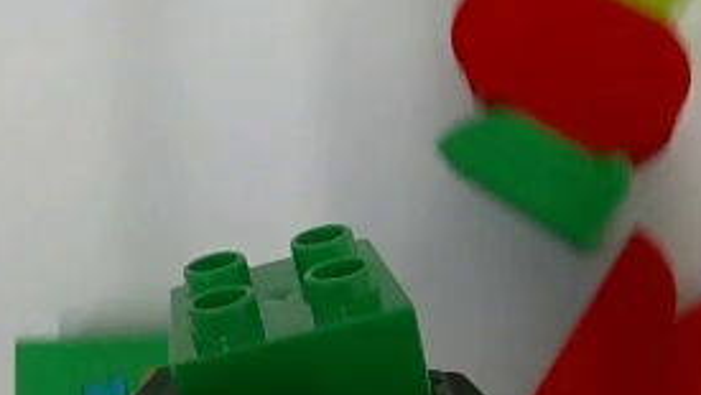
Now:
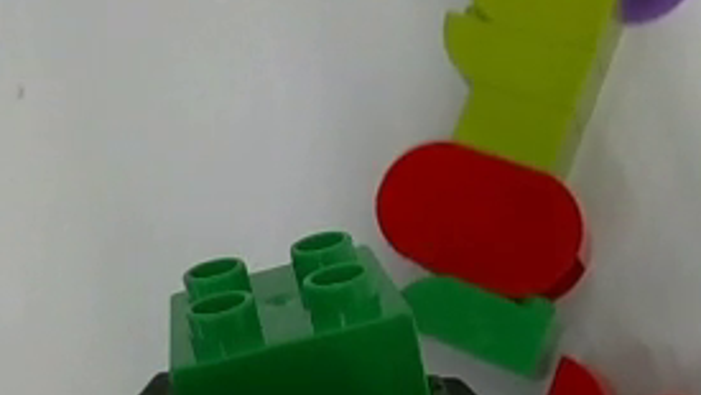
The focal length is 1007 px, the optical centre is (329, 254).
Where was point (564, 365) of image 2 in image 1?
[634, 241]
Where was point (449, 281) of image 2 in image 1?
[521, 120]
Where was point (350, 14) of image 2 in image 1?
out of view
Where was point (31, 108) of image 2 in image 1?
out of view
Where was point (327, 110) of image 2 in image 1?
out of view
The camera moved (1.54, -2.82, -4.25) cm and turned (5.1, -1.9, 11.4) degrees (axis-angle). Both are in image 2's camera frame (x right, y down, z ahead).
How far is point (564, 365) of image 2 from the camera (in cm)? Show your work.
Same point in image 1: (634, 241)
Lens distortion: small
Corrected for the turn = (634, 241) rotated by (-5.1, 1.9, -11.4) degrees = (671, 266)
Disparity in x = 671 - 564 = 107 px
Pixels from centre = 671 - 329 = 342 px
Depth = (focal length * move right - pixels from centre * move ahead) / disparity = (1007 * 1.54 - 342 * (-4.25)) / 107 = (1550.78 - (-1453.5)) / 107 = 3004.28 / 107 = 28.1 cm
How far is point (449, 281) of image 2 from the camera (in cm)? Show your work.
Same point in image 1: (521, 120)
Lens distortion: small
Corrected for the turn = (521, 120) rotated by (-5.1, 1.9, -11.4) degrees = (532, 171)
Disparity in y = 171 - 281 = -110 px
Pixels from centre = 171 - 254 = -83 px
Depth = (focal length * move down - pixels from centre * move ahead) / disparity = (1007 * (-2.82) - (-83) * (-4.25)) / (-110) = (-2839.74 - 352.75) / (-110) = -3192.49 / (-110) = 29.0 cm
